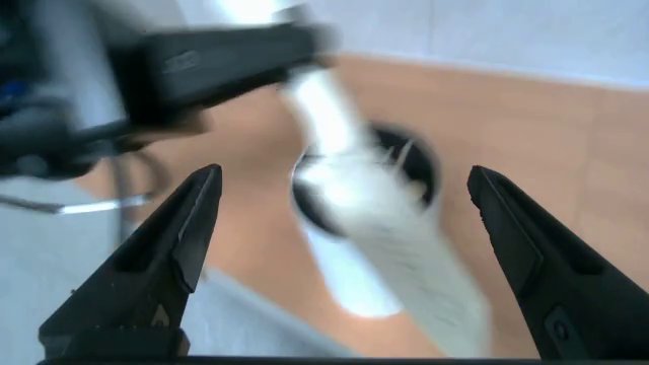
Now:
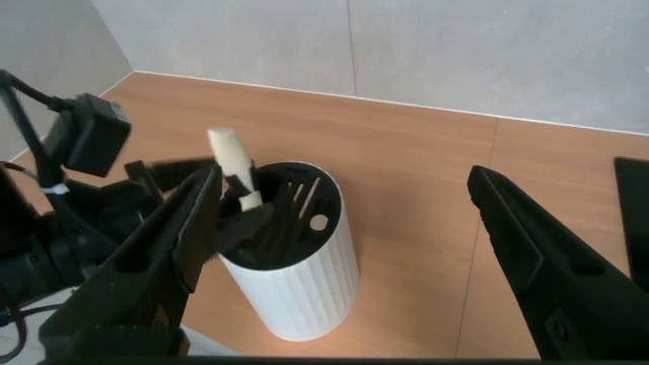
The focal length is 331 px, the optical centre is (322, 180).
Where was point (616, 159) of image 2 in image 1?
out of view
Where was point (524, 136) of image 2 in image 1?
[634, 106]
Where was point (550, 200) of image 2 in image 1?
out of view
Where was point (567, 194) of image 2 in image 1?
out of view
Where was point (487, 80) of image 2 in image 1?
[592, 39]
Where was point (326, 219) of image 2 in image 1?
[418, 189]
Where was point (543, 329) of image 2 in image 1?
on the gripper
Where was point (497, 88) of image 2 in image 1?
[604, 48]
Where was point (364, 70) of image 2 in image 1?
[439, 30]
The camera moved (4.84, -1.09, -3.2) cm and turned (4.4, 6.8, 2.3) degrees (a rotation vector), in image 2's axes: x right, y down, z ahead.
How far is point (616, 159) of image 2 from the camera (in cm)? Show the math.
Match in image 1: out of view, so can't triangulate
Depth by eye ≈ 54.5 cm
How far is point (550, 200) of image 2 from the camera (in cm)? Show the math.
Match in image 1: out of view, so can't triangulate
Depth by eye ≈ 52.1 cm
